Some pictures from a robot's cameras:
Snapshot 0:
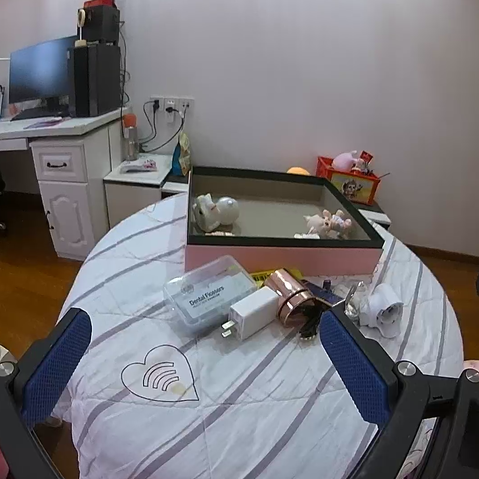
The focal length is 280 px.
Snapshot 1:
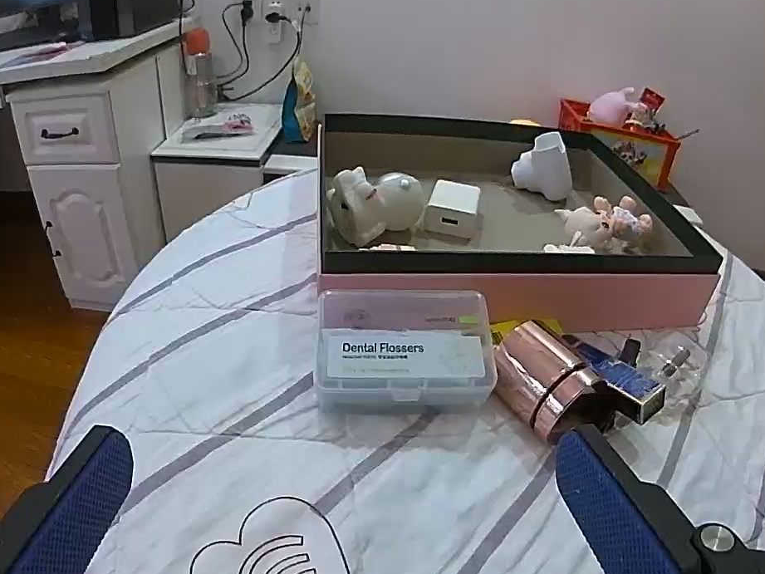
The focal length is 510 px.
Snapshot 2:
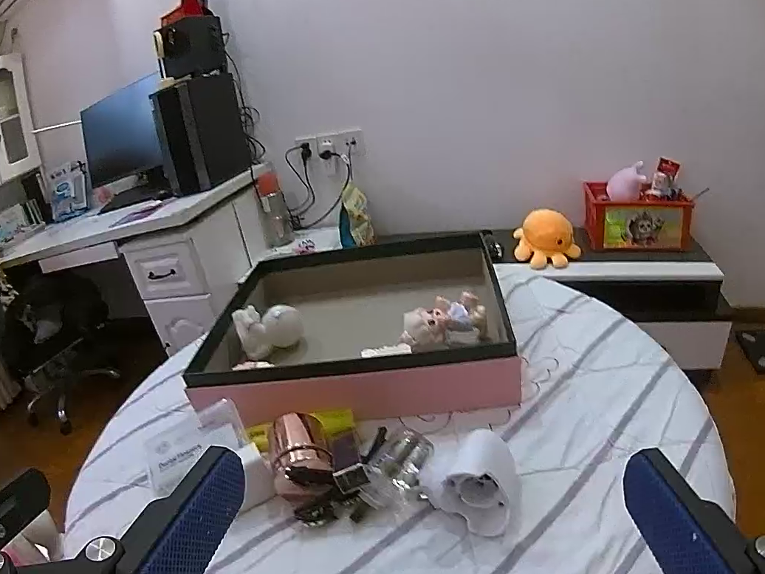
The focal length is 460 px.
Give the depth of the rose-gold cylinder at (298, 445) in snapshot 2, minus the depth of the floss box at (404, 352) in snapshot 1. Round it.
5 centimeters.
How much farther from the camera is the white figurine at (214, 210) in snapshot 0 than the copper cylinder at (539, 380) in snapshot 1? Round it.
17 centimeters.
